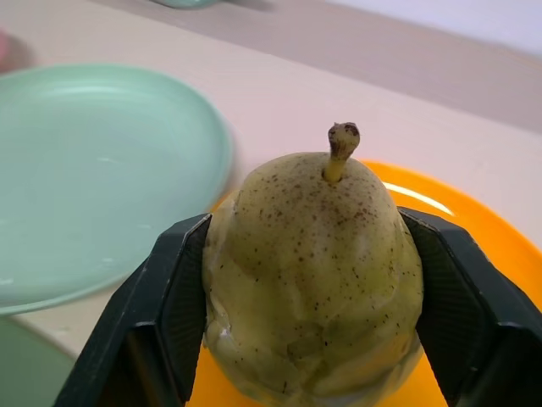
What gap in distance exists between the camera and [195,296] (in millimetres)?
78

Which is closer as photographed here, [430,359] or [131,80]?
[430,359]

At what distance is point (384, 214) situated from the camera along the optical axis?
7.2cm

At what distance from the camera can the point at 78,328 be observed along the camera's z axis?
0.149 meters

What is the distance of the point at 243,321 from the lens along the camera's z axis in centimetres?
7.3

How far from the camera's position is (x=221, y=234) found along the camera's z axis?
8.1 cm

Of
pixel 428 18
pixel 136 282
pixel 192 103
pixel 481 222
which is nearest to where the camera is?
pixel 136 282

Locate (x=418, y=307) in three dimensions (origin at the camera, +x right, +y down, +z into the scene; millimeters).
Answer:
(34, 23, 74)

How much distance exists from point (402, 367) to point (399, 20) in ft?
1.579

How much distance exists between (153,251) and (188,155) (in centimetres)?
14.7

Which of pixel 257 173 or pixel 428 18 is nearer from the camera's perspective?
pixel 257 173

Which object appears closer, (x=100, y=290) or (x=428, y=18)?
(x=100, y=290)

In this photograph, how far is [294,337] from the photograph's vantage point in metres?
0.067

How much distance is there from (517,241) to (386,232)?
0.514ft

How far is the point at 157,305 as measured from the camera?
0.201 feet

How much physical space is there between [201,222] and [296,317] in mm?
36

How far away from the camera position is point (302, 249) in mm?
67

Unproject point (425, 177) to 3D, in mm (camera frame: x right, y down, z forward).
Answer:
(98, -16, 206)

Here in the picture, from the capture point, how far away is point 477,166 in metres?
0.246

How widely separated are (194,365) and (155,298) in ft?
0.077

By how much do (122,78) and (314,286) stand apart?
0.809ft

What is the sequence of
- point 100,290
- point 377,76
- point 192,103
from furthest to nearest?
point 377,76
point 192,103
point 100,290

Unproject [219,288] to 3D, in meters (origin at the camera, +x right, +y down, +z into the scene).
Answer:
(-0.011, 0.020, 0.077)
